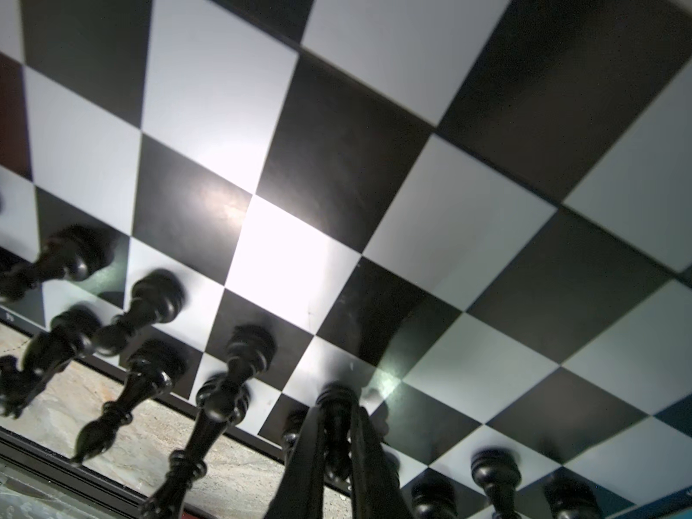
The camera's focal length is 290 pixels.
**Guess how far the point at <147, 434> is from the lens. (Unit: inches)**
6.9

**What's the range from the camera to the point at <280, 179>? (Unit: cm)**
7.2

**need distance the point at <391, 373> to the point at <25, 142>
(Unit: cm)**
12.4

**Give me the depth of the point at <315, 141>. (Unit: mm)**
67

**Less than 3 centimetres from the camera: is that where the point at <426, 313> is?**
No

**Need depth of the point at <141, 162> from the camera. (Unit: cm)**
7.5

